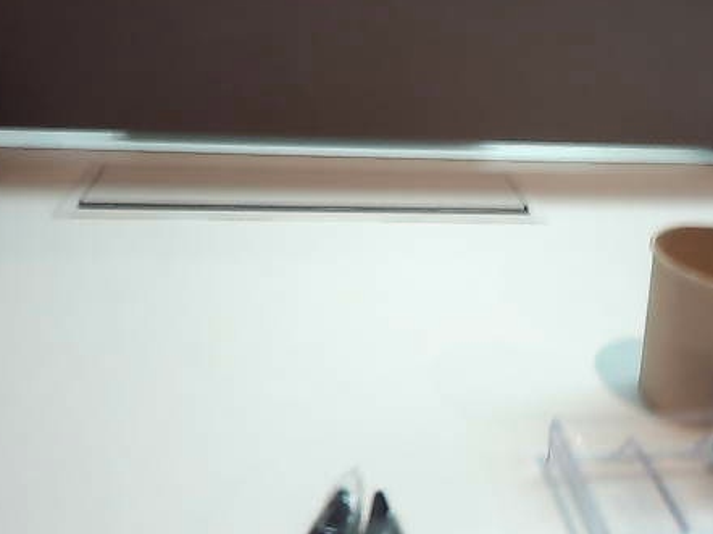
How far into the scene is pixel x=365, y=202, counting from the camera? I'd estimate 63.5 centimeters.
Which is closer: pixel x=231, y=397, pixel x=665, y=28? Pixel x=231, y=397 is closest.
At what distance from the camera does pixel x=131, y=265 appear? Its depth is about 52.4 centimeters.
Estimate how far from the lens pixel x=394, y=204 is. It's about 63.3 centimeters away.
Please tell me whether pixel x=184, y=270 or pixel x=375, y=113 is farther from the camera. Pixel x=375, y=113, I'd say.
In three-dimensional space, how far apart are pixel x=375, y=113 and pixel x=365, y=202? Close to 11.3 centimeters.
